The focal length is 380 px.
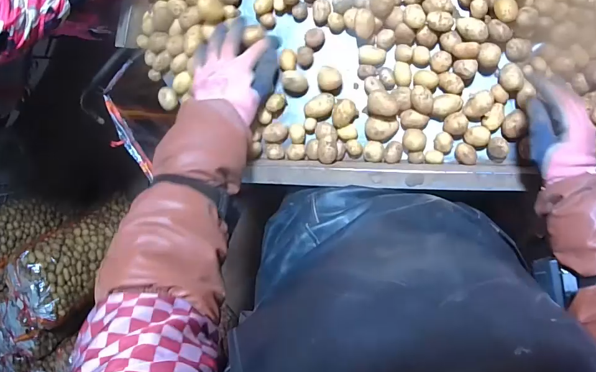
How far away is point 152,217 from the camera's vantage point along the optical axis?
365 millimetres

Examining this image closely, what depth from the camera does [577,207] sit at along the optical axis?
322mm

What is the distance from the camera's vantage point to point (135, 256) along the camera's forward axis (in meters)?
0.321

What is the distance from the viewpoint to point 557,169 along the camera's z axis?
0.343m

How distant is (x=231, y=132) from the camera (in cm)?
44.5

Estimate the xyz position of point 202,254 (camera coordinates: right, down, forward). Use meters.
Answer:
(-0.096, 0.067, 0.367)

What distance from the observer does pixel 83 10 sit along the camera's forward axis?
59.9 centimetres

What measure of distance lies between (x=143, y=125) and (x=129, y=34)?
9.53 inches

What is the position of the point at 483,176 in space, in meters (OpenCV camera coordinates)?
(0.243, -0.010, 0.464)

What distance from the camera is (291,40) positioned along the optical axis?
0.537 metres

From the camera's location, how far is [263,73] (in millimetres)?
509

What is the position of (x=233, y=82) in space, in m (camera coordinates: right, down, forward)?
(-0.090, -0.135, 0.496)

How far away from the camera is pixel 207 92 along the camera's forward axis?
503 mm
